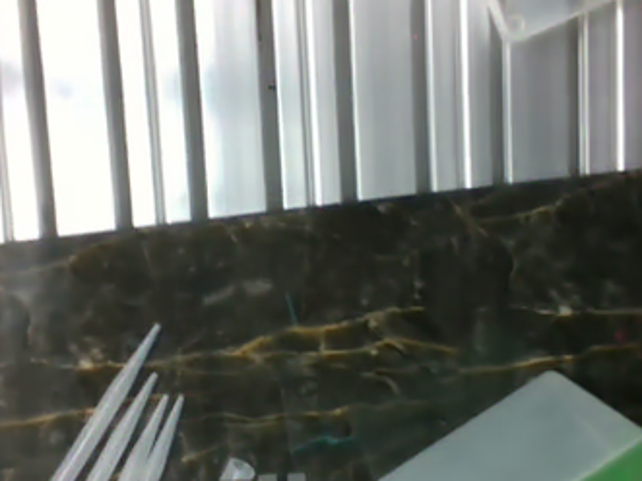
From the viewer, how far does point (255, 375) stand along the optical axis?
463mm

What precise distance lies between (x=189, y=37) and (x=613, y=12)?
217mm

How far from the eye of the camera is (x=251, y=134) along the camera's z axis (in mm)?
452

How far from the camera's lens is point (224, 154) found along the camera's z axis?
0.452 metres

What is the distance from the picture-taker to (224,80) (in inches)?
17.68

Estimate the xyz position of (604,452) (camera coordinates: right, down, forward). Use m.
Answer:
(0.113, 0.084, 0.352)

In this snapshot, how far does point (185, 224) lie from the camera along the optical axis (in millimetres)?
454

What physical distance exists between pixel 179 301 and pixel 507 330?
0.571 ft

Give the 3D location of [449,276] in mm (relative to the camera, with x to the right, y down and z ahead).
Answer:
(67, 19, 462)

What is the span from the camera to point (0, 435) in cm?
46.1

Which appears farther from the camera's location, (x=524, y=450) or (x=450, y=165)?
(x=450, y=165)

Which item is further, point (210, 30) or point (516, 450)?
point (210, 30)

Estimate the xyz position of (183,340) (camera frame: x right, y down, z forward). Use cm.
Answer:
(-7.3, 5.3, 46.0)

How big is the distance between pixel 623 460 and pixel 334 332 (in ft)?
0.550

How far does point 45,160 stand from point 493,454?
0.266 m

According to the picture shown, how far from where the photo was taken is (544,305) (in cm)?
46.6

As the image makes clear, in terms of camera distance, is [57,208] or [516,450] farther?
[57,208]

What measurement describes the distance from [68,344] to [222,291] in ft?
0.280

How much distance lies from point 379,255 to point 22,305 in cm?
18.9

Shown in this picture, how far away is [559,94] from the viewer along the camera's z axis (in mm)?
457

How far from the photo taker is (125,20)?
1.457 feet
